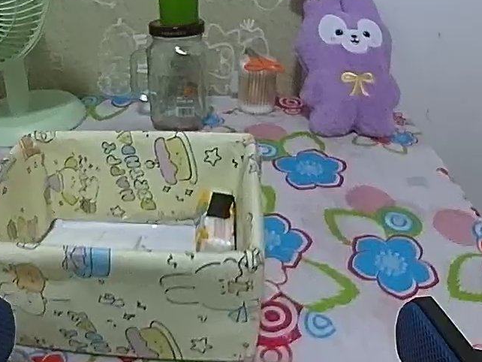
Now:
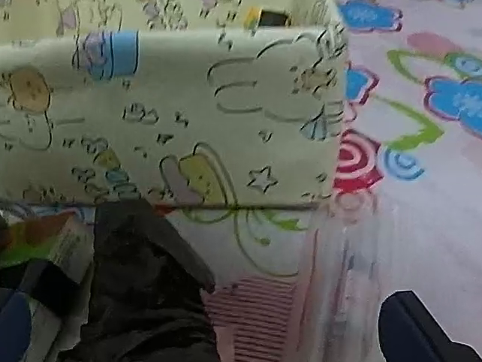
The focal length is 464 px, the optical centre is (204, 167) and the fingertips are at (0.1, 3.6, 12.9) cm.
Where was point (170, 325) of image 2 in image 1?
out of view
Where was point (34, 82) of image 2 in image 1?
[33, 273]
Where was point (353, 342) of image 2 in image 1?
out of view
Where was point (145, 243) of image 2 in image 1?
out of view
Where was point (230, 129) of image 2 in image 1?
[177, 313]
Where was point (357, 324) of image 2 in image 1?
out of view
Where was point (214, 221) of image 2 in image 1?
out of view
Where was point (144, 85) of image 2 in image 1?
[114, 283]
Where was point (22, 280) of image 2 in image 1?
out of view
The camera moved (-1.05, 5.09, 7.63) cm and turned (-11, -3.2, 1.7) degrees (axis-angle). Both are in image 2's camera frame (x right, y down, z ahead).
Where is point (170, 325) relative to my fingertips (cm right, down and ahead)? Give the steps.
In image 1: out of view, so can't triangulate
Depth by eye ~ 14.3 cm
Right of the camera ~ -1.1 cm
Down from the camera ~ 5.1 cm
Offset = (right, down, depth) - fingertips = (-1.1, 5.1, 14.3) - (0.1, 3.6, 12.9) = (-1.2, 1.5, 1.4) cm
Between the fingers? maybe
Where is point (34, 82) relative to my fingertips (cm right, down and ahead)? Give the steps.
In image 1: (33, 273)
Lens distortion: too large to triangulate
Depth by eye ~ 18.7 cm
Right of the camera ~ -7.3 cm
Down from the camera ~ -3.6 cm
Offset = (right, down, depth) - fingertips = (-7.3, -3.6, 18.7) - (0.1, 3.6, 12.9) = (-7.4, -7.2, 5.8) cm
Between the fingers? no
